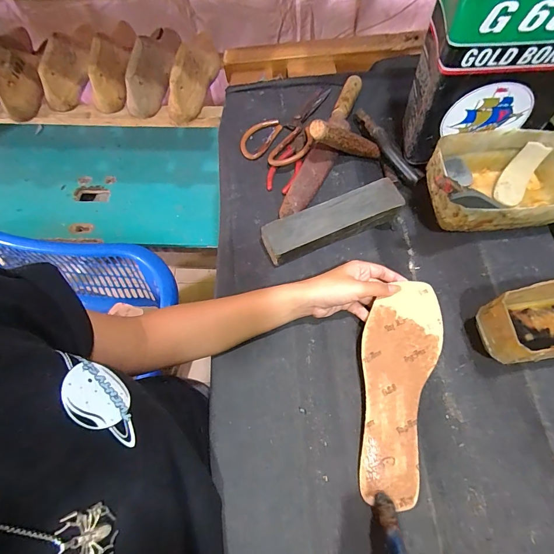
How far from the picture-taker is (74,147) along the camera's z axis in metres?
0.936

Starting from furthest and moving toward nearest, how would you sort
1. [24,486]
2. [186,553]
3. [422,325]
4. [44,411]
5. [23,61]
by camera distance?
[23,61] > [422,325] > [186,553] > [44,411] > [24,486]

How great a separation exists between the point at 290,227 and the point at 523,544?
0.423 metres

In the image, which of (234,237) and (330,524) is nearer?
(330,524)

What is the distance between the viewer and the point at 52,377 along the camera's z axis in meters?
0.213

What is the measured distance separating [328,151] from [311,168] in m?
0.042

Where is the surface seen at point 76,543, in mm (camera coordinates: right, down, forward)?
(-109, 145, 185)

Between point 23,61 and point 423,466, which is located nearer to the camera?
point 423,466

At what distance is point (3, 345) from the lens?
0.201 metres

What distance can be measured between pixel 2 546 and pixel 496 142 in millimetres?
616

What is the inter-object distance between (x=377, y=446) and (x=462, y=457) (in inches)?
4.54

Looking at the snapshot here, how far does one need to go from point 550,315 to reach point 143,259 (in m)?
0.741

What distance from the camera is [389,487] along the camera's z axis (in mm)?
348

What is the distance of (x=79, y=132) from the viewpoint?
943 millimetres

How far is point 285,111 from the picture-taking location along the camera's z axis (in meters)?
0.582

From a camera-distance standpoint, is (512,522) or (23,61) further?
(23,61)

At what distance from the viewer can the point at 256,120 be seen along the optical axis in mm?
577

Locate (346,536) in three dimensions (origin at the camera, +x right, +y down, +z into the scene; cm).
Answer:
(6.9, 25.8, 33.9)

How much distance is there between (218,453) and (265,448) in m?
0.051

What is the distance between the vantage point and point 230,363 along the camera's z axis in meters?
0.411

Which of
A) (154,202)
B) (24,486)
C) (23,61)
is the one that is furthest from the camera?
(154,202)

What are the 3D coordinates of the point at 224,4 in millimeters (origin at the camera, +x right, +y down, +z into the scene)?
(-129, -674, 845)

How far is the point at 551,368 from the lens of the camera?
1.304 feet
